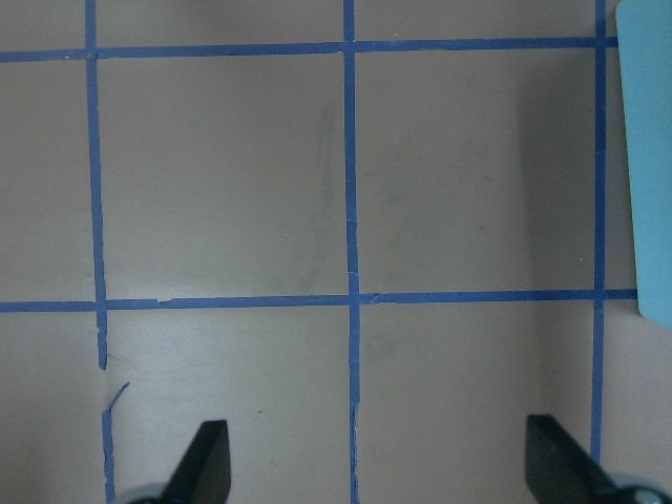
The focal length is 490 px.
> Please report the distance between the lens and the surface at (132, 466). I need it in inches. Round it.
19 inches
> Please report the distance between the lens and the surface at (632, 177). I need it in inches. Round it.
18 inches
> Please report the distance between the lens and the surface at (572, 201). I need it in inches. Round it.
18 inches
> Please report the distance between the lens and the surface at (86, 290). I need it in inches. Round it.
19 inches
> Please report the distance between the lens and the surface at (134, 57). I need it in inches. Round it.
18 inches
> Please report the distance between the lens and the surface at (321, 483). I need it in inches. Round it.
19 inches
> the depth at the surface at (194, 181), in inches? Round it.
18 inches
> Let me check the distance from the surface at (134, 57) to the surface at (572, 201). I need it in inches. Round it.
17 inches
